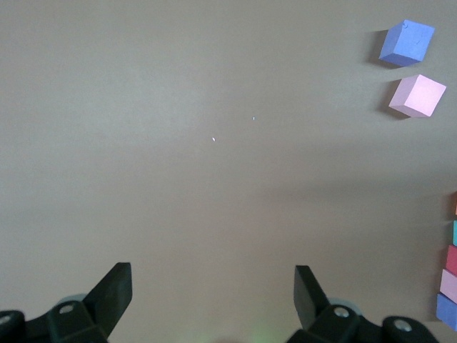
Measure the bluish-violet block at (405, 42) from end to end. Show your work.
Real size ≈ 7.9 cm
Endpoints: (386, 36), (426, 49)
Size in the image = √((426 − 386)² + (49 − 36)²) = 42 px
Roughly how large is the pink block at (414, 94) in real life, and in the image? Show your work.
Real size ≈ 8.2 cm
Endpoints: (398, 87), (436, 105)
Size in the image = √((436 − 398)² + (105 − 87)²) = 42 px
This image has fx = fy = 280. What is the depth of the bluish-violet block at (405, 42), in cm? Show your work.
Distance = focal length × real size ÷ size in the image = 280 × 7.9 ÷ 42 = 52.7 cm
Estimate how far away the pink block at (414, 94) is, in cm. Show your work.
Distance = focal length × real size ÷ size in the image = 280 × 8.2 ÷ 42 = 54.7 cm
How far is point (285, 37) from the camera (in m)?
0.582
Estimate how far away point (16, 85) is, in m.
0.612
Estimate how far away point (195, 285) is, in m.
0.690
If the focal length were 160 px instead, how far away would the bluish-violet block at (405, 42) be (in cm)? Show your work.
Distance = focal length × real size ÷ size in the image = 160 × 7.9 ÷ 42 = 30.1 cm
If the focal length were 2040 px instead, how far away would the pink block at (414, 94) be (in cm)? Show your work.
Distance = focal length × real size ÷ size in the image = 2040 × 8.2 ÷ 42 = 398.3 cm
